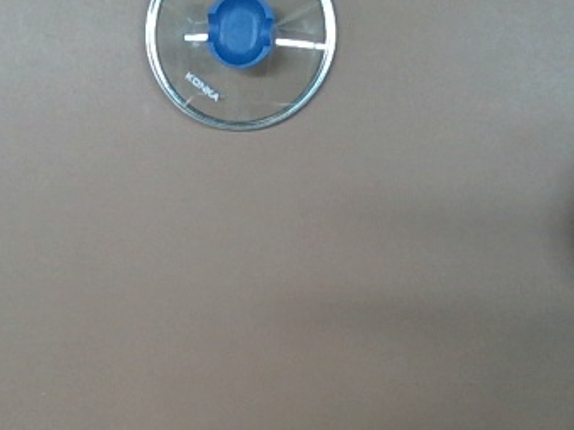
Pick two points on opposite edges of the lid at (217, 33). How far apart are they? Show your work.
Real span ≈ 17.1 cm
Opposite edges: (146, 33), (334, 33)
Span in pixels = 334 - 146 = 188 px
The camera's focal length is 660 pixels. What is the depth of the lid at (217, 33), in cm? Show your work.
Distance = focal length · real span / span in pixels = 660 · 17.1 / 188 = 60.0 cm
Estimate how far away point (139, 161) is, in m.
0.629
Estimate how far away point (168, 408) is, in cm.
68.2
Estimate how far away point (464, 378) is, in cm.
66.2
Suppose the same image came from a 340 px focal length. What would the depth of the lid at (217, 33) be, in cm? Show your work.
Distance = focal length · real span / span in pixels = 340 · 17.1 / 188 = 30.9 cm
